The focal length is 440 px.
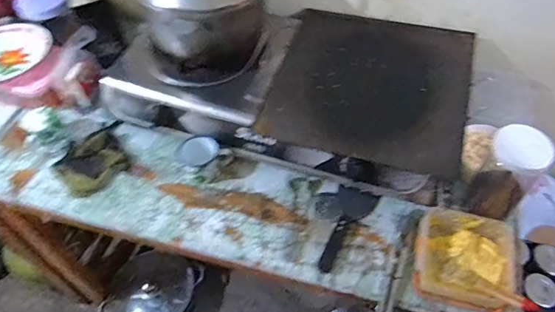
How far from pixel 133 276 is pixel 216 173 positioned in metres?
0.733

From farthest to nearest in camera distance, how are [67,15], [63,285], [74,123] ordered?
[63,285]
[67,15]
[74,123]

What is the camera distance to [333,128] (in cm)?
82.7

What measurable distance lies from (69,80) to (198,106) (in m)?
0.292

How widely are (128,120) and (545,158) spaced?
805mm

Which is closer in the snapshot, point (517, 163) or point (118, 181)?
point (517, 163)

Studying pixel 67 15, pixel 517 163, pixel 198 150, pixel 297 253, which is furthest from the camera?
pixel 67 15

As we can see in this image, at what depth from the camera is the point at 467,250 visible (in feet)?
2.580

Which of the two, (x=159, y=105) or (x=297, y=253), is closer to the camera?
(x=297, y=253)

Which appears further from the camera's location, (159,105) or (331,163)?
(159,105)

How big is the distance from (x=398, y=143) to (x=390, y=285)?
25.5 cm

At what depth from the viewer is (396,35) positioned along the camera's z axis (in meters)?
0.939

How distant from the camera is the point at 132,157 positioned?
95.2 centimetres

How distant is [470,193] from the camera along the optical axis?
2.722ft

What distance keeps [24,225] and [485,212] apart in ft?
3.302

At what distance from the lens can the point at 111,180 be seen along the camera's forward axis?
3.048 ft

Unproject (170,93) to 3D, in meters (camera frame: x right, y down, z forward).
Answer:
(-0.226, -0.133, 0.953)

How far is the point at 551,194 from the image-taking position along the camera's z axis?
1099 millimetres

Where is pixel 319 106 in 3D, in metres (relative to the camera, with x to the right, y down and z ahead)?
(0.081, -0.096, 0.850)

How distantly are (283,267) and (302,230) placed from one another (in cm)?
7.7

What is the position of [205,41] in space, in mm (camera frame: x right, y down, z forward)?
(-145, -231, 904)

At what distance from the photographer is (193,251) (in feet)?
2.739

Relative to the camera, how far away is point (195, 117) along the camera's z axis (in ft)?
2.990
